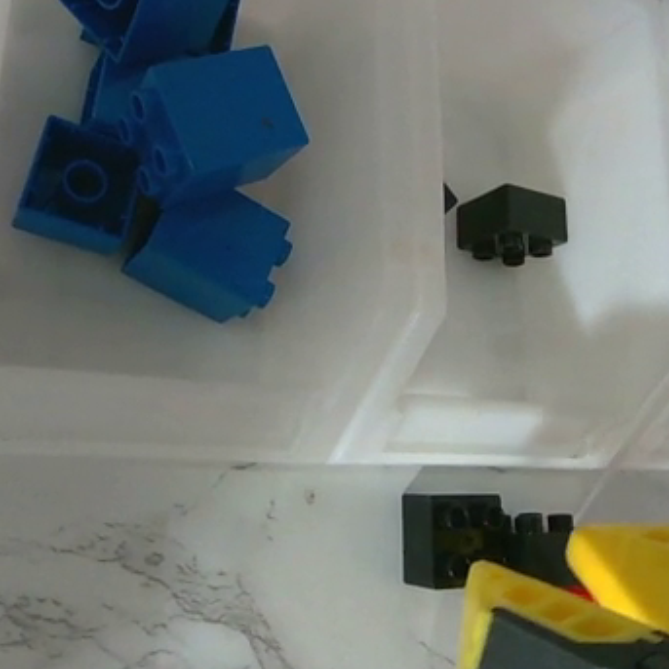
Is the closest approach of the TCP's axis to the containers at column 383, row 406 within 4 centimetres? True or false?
false

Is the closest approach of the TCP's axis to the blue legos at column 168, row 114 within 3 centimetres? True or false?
false

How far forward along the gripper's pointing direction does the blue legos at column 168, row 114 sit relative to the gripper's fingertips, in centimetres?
12.8 centimetres

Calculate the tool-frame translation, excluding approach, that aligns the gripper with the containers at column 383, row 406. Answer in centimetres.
right: 1.6 centimetres; down: 7.8 centimetres

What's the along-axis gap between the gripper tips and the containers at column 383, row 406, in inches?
4.4 inches

